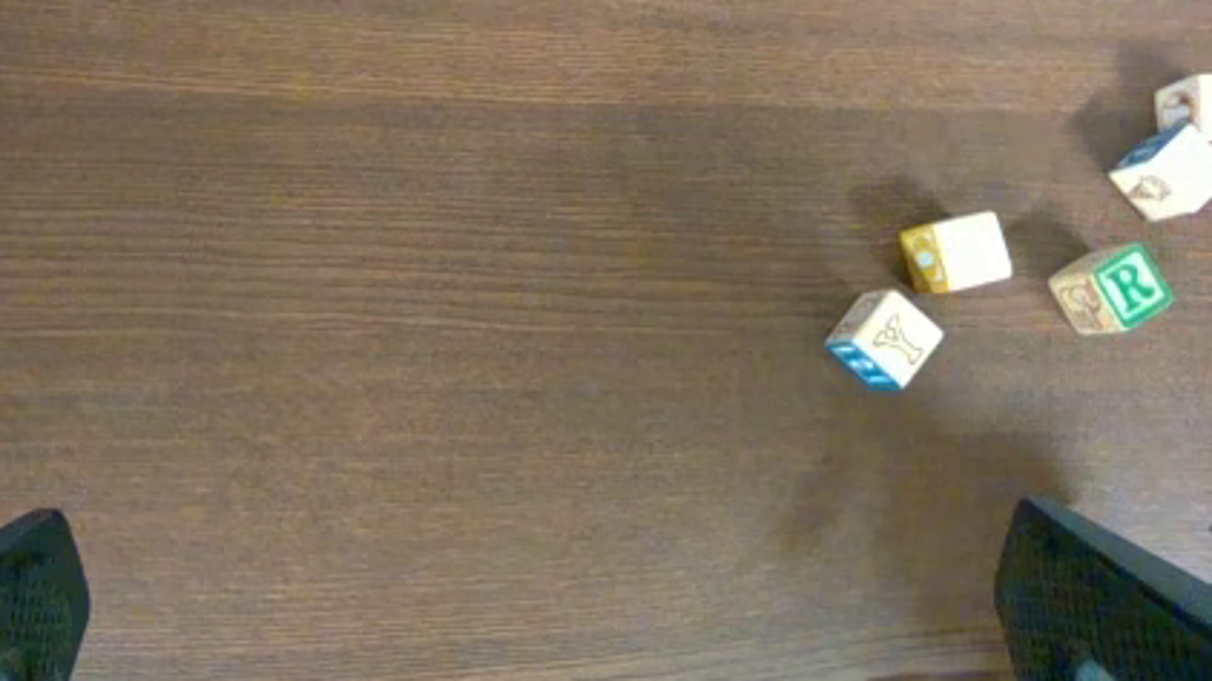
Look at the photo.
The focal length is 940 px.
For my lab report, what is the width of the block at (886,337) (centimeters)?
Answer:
3.8 cm
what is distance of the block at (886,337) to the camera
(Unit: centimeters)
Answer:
39.3 cm
